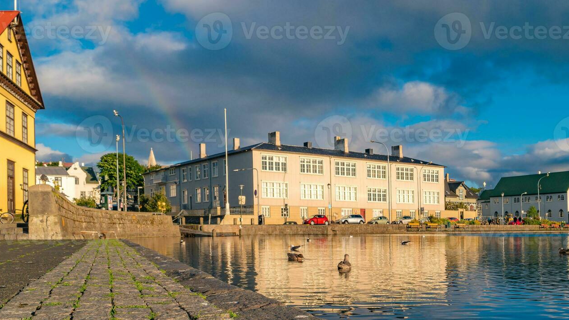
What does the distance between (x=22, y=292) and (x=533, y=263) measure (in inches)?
870

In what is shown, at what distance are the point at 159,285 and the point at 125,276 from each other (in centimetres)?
190

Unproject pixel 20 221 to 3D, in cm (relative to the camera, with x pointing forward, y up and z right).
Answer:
(3839, -398, -1718)

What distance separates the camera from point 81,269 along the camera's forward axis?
13440 mm

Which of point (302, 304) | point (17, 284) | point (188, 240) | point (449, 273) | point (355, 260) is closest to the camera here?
point (17, 284)

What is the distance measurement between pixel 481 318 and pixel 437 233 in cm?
6504

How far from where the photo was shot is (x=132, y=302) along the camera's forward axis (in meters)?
8.45

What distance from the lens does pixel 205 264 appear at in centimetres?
2439

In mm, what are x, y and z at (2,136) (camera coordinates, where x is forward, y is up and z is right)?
(37651, 1488, -17978)

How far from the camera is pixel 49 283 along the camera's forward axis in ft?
34.1

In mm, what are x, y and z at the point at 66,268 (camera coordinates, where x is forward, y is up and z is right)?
(13381, -2473, -4937)

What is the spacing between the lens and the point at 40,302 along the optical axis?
822cm

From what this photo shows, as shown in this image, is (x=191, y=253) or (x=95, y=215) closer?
(x=191, y=253)

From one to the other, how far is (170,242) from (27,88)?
16.1 metres

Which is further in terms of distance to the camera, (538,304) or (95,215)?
(95,215)

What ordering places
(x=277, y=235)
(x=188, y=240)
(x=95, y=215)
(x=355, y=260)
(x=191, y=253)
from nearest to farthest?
(x=355, y=260), (x=191, y=253), (x=95, y=215), (x=188, y=240), (x=277, y=235)

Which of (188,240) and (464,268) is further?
(188,240)

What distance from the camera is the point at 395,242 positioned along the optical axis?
162 feet

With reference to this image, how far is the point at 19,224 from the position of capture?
33.2m

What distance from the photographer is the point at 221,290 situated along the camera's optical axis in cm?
1012

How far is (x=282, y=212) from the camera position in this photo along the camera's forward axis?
7973 cm

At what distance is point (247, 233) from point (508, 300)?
5199 cm

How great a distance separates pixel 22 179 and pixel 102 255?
1064 inches
